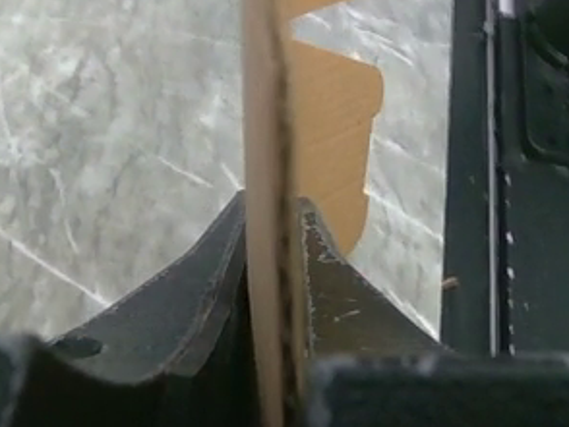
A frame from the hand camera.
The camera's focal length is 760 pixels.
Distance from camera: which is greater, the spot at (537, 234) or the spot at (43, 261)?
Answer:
Measured from the camera, the farther of the spot at (537, 234) and the spot at (43, 261) is the spot at (537, 234).
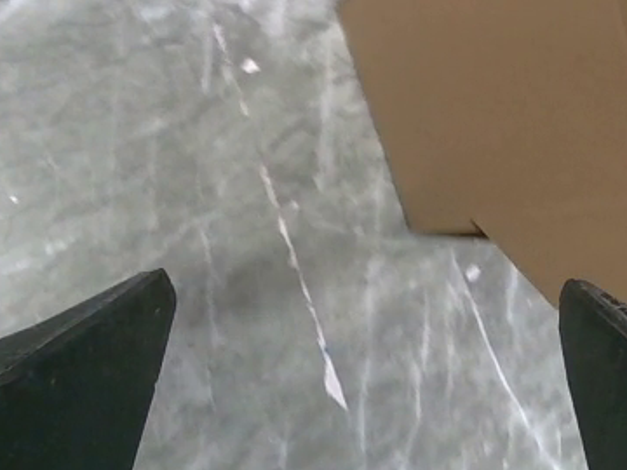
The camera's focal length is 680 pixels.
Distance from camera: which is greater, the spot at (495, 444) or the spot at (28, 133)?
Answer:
Measured from the camera, the farther of the spot at (495, 444) and the spot at (28, 133) is the spot at (495, 444).
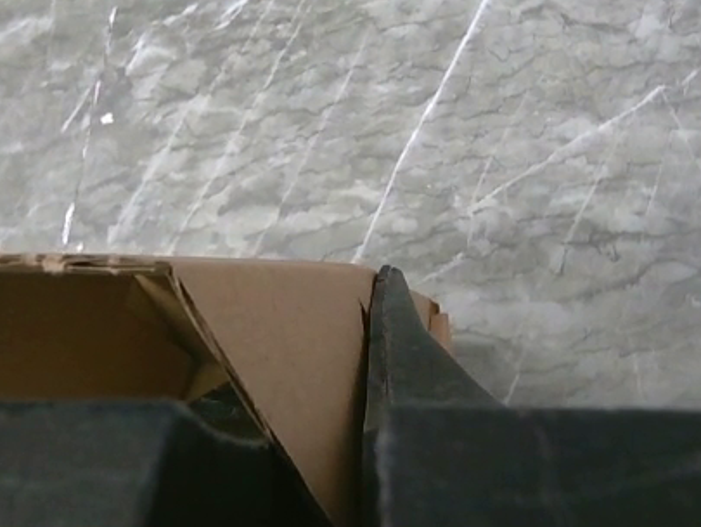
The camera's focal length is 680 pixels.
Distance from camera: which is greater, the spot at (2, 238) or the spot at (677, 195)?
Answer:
Measured from the camera, the farther of the spot at (2, 238) and the spot at (677, 195) is the spot at (2, 238).
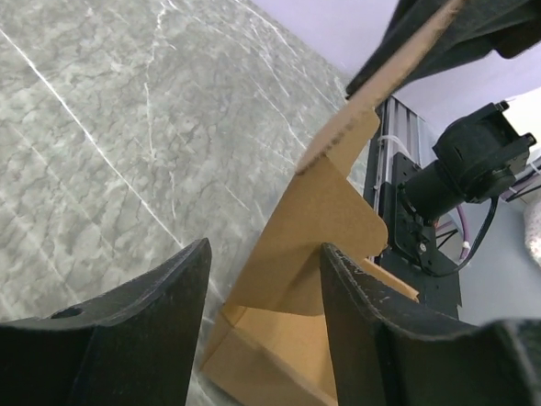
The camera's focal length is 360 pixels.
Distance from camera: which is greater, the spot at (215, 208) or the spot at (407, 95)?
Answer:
Measured from the camera, the farther of the spot at (215, 208) and the spot at (407, 95) is the spot at (407, 95).
